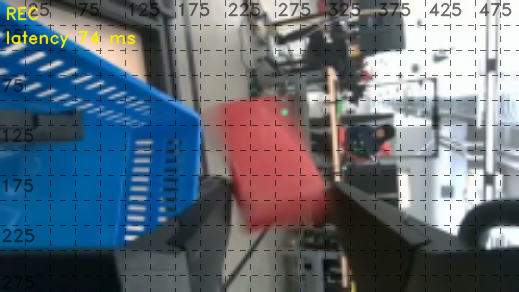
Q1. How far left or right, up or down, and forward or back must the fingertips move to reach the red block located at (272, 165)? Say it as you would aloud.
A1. left by one centimetre, up by one centimetre, forward by zero centimetres

